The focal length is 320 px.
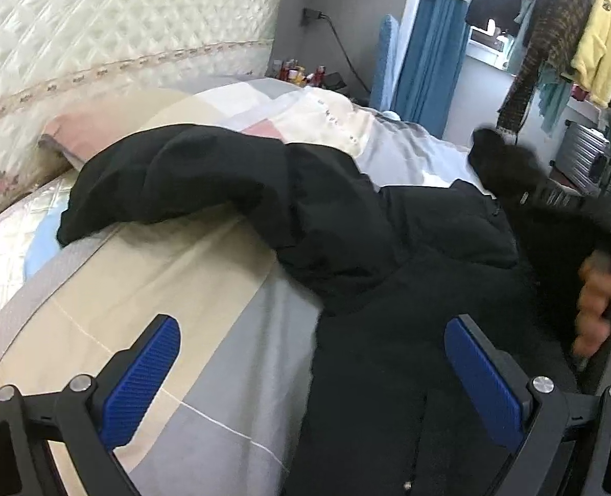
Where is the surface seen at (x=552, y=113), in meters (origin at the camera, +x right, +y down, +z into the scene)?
(1.372, -0.720, 1.216)

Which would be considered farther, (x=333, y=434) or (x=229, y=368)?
(x=229, y=368)

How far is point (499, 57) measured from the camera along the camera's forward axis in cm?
149.9

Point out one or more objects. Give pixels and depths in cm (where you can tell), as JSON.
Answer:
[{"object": "quilted headboard", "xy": [74, 27]}, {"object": "patchwork bed cover", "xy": [171, 277], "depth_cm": 27.4}, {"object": "black jacket", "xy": [407, 297], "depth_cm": 28.0}]

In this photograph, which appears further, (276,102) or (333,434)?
(276,102)

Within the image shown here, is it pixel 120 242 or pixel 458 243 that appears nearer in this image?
pixel 120 242

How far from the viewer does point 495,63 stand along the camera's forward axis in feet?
5.037

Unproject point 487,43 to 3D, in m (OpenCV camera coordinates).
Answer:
(1.203, -1.331, 1.485)

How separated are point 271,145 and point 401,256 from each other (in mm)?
180

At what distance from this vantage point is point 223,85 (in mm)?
562

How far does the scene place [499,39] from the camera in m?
1.433

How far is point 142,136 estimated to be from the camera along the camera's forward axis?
0.298 m

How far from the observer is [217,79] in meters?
0.597

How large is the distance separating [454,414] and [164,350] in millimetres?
205

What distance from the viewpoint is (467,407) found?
0.195 meters

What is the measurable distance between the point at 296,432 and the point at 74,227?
290 millimetres

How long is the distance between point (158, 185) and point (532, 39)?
5.138 ft

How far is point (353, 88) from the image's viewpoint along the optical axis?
1.244m
